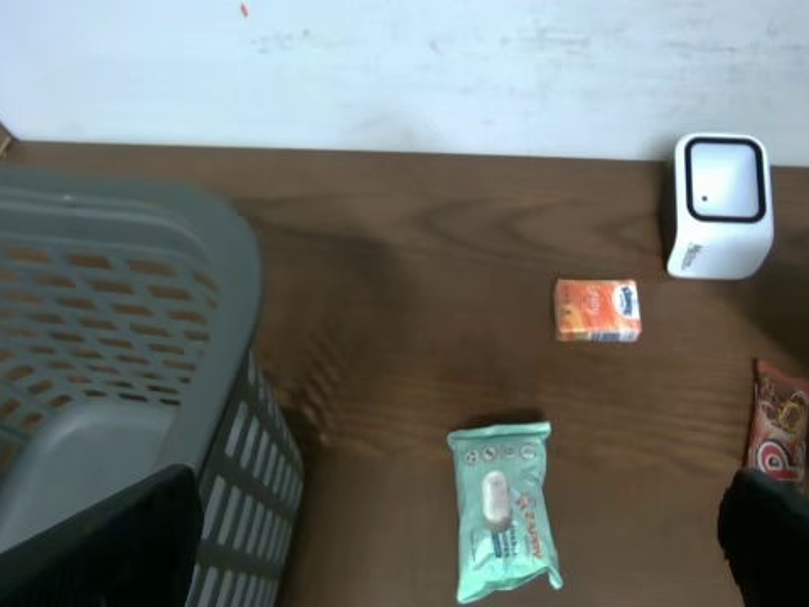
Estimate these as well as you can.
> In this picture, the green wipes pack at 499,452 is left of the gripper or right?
Right for the green wipes pack at 499,452.
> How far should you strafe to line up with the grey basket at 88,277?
My estimate is 20.3 centimeters left.
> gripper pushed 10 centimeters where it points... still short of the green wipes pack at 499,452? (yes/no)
Yes
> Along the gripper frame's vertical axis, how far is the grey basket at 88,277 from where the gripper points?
It's 4.6 centimeters down in the gripper's frame.
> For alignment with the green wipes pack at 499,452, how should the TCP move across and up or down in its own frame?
You'd move 3.4 centimeters right and 22.3 centimeters down.
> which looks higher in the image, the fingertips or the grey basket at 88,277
The grey basket at 88,277 is higher in the image.
